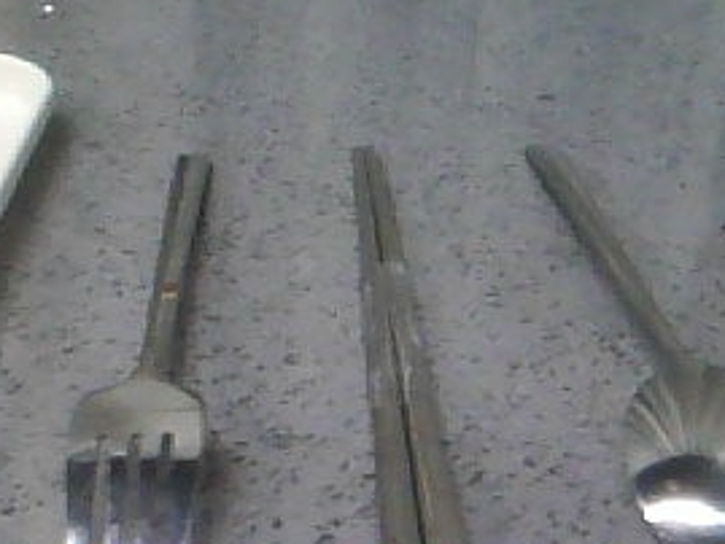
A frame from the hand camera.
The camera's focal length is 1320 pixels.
Seen from the camera, pixel (x=405, y=426) lies at a depth of 255 millimetres.
Between pixel (x=570, y=284) and pixel (x=718, y=491), the lens is nearest to pixel (x=718, y=491).
The distance from the camera to pixel (x=521, y=211) is 347 millimetres.
In the real scene, pixel (x=570, y=284) and pixel (x=591, y=63) are separated by 159 millimetres, point to point.
